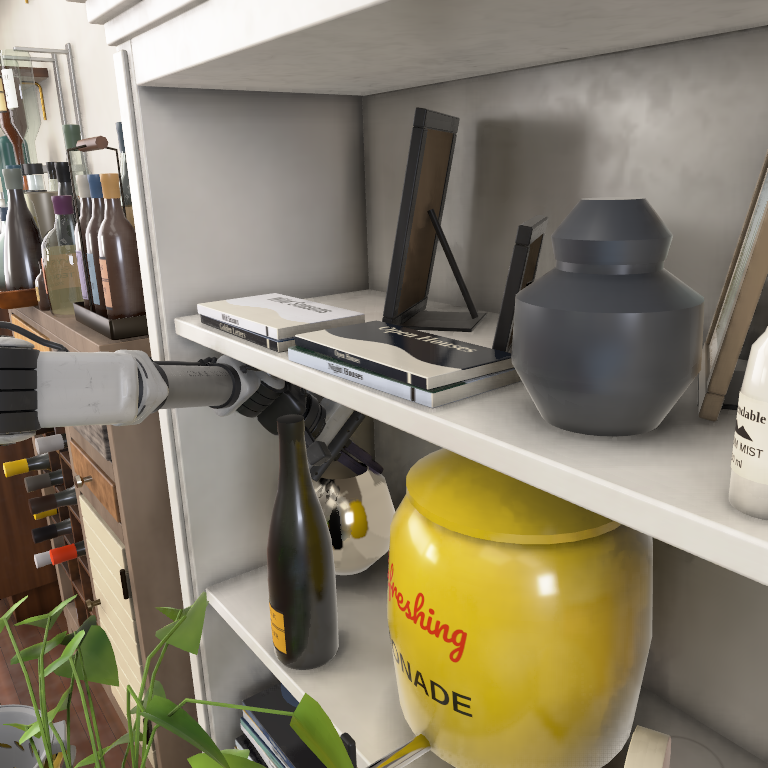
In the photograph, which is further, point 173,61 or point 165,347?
point 165,347

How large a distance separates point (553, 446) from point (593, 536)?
6.54 inches

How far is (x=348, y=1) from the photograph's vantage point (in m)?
0.47

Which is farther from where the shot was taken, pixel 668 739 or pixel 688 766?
pixel 688 766

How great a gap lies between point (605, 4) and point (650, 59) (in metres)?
0.20

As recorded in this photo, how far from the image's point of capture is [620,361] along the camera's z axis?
424 millimetres

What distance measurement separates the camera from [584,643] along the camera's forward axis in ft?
1.89

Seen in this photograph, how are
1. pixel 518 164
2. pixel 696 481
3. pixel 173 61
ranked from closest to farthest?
pixel 696 481, pixel 173 61, pixel 518 164

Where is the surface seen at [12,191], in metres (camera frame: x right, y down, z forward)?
(-0.674, -0.349, 1.287)

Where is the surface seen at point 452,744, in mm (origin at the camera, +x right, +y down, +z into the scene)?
(61, 323, 634)

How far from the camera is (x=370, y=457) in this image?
1.00 m

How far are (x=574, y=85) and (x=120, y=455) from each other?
768mm

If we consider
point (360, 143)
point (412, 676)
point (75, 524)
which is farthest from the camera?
point (75, 524)

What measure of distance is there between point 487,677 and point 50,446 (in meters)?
1.03

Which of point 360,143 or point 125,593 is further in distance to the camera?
point 125,593

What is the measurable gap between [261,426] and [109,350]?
0.23 meters

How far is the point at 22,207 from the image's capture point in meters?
1.30

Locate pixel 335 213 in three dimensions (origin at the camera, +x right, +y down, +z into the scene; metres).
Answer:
(-0.069, -0.242, 1.005)

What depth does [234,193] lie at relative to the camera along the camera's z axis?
0.91 meters

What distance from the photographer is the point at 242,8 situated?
0.59 metres

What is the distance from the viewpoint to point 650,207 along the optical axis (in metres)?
0.44

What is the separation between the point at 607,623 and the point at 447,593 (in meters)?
0.13

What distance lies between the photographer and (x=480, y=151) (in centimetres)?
83.0
